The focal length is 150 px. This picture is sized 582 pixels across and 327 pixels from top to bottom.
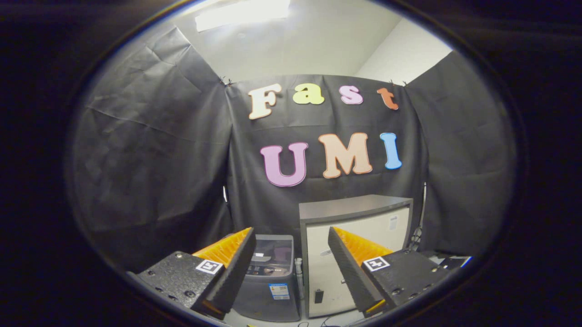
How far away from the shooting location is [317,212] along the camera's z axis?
0.451m

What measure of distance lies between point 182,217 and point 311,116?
971mm

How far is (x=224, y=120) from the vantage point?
0.867 m

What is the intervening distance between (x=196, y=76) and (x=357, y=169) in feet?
4.017

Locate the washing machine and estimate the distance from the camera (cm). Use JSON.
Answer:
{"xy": [271, 279], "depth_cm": 36.6}

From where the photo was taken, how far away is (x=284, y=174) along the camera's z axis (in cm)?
92.8

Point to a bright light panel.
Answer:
(243, 13)

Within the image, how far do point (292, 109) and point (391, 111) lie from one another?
765 mm

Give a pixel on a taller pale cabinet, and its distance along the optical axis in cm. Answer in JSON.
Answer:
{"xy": [359, 222], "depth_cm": 38.1}

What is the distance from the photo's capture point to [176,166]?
1.598 feet

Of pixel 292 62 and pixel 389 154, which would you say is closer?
pixel 389 154

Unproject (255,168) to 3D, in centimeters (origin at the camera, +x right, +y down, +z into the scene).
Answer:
(-26.2, -1.0, 94.6)

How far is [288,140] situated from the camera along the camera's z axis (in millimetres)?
915

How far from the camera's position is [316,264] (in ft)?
1.202

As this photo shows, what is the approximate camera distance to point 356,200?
574 mm

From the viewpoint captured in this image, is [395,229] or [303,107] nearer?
[395,229]

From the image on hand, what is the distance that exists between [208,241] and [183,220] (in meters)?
0.251

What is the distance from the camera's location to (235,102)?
3.121ft

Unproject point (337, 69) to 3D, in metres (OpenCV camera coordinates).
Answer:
(0.695, -1.926, 1.871)

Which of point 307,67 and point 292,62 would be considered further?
point 307,67
